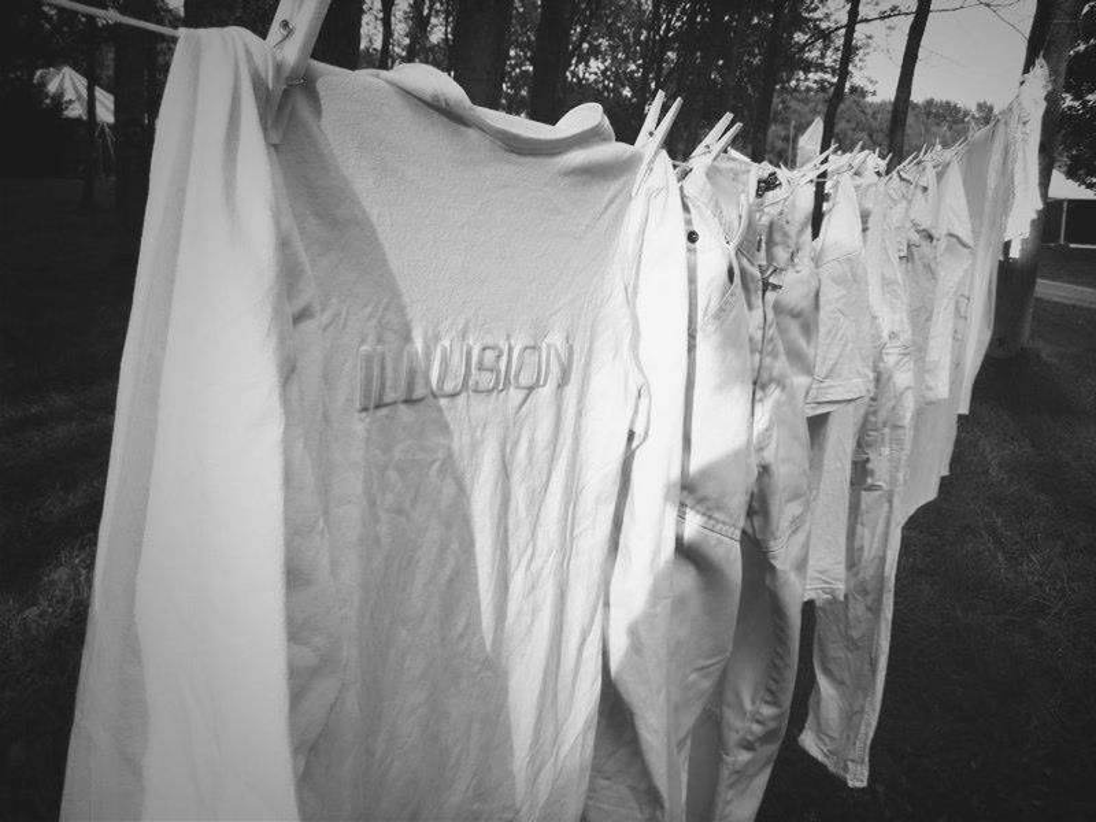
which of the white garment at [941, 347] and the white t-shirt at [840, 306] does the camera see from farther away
The white garment.
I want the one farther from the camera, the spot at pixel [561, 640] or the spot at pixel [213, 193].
The spot at pixel [561, 640].
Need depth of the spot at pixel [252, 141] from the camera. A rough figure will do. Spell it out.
Thirty-six inches.
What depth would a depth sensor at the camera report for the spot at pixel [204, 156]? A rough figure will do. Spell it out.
Thirty-six inches.
